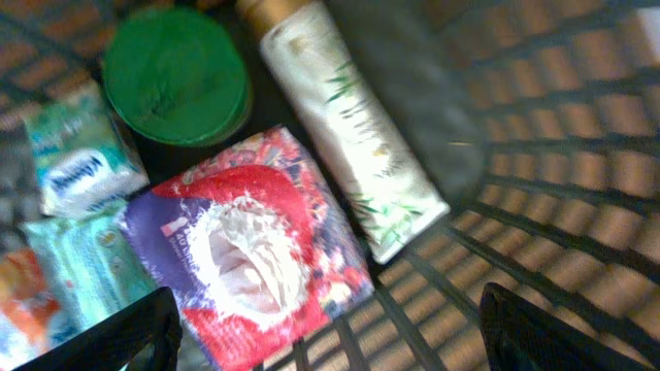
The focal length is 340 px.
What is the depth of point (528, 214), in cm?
22.0
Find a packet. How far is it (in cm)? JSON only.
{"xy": [239, 233], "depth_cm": 19.9}
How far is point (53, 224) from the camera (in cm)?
21.9
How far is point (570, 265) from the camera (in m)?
0.176
